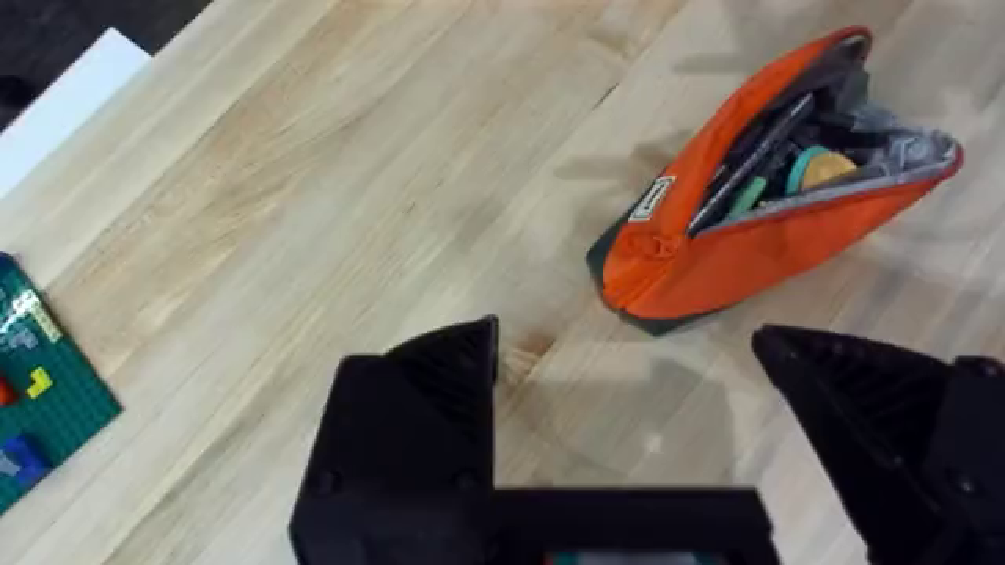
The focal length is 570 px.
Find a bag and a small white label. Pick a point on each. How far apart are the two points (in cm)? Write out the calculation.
Bag: pixel (804, 165), depth ≈ 38.5 cm
Small white label: pixel (647, 204), depth ≈ 37.6 cm
Offset in the image plane ≈ 11.2 cm
Depth offset = 38.5 − 37.6 = 0.9 cm
Straight-line distance = √(offset in the image plane² + depth offset²) = √(11.2² + 0.9²) = 11.2 cm
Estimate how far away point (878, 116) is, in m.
0.384
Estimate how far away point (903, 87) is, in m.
0.433
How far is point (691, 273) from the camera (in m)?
0.335
